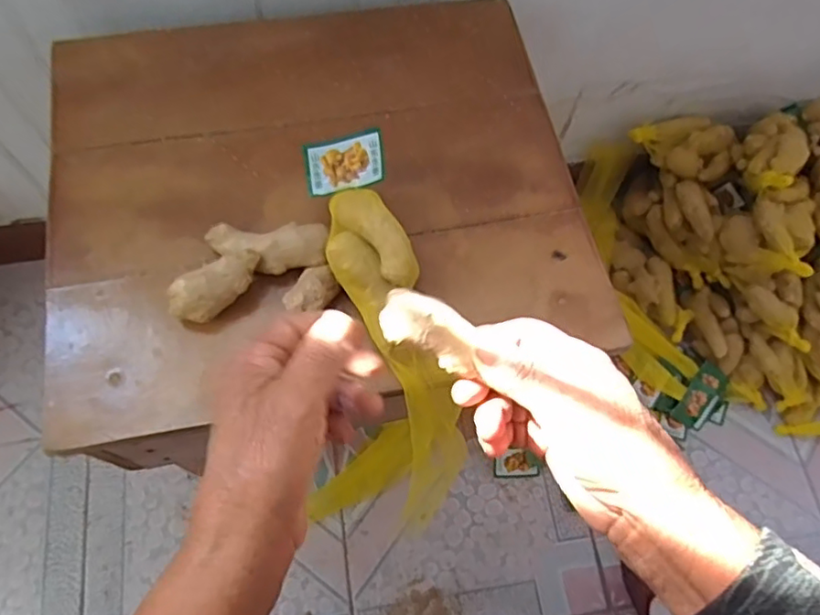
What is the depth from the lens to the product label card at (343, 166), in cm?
42.6
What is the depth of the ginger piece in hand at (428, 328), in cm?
31.3
